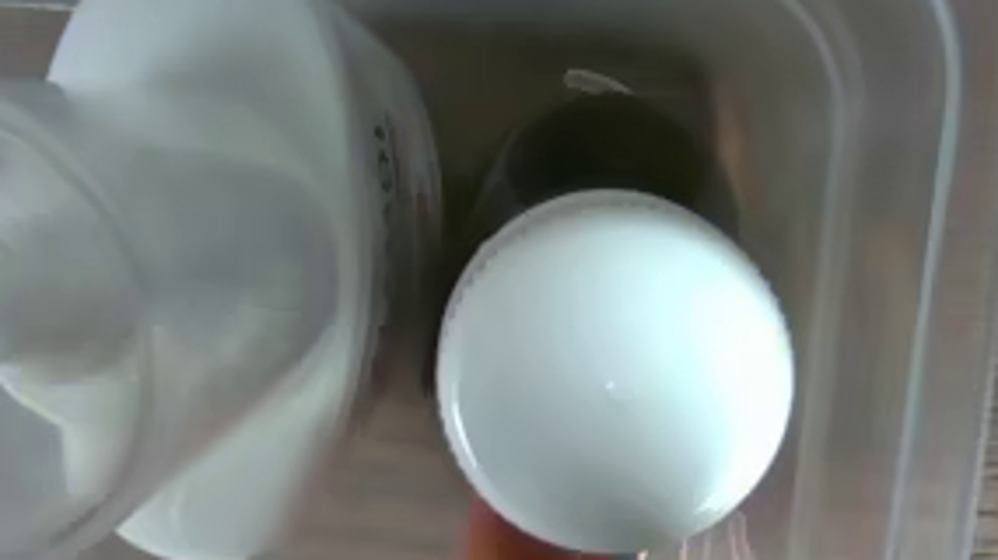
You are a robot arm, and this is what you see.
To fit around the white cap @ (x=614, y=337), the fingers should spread 29 mm.
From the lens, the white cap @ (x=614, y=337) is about 92 mm away.
